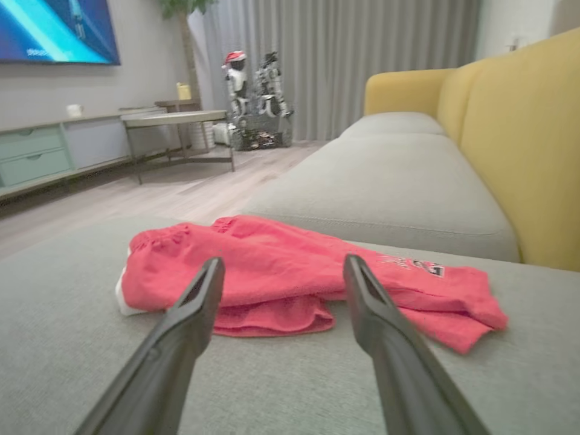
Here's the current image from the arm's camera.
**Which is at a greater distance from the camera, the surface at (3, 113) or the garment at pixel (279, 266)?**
The surface at (3, 113).

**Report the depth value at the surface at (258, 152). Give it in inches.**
126.3 in.

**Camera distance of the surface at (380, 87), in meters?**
2.671 m.

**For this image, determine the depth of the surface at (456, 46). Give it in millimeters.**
3046 mm.

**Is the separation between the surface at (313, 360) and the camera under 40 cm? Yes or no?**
Yes.

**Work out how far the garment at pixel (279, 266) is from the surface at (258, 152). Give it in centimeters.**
306.0 cm.

